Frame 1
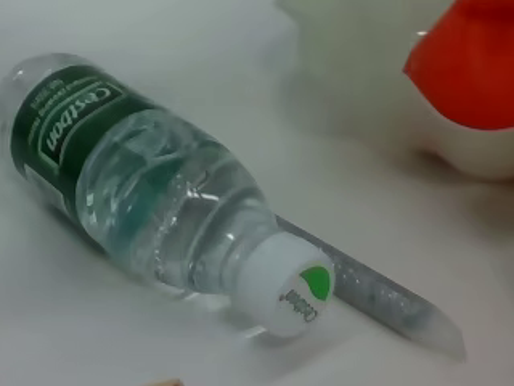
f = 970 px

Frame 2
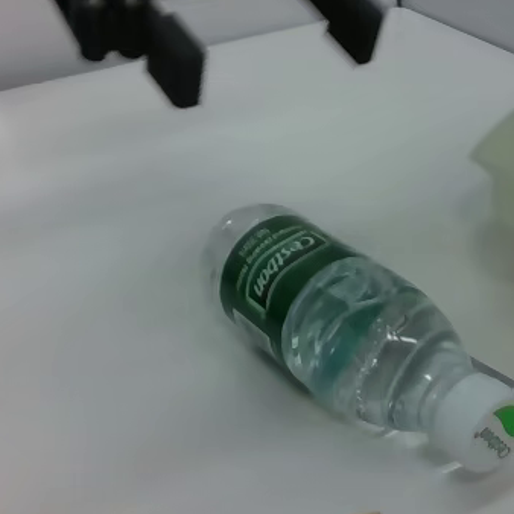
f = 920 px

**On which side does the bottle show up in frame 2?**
Right

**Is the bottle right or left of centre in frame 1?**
Left

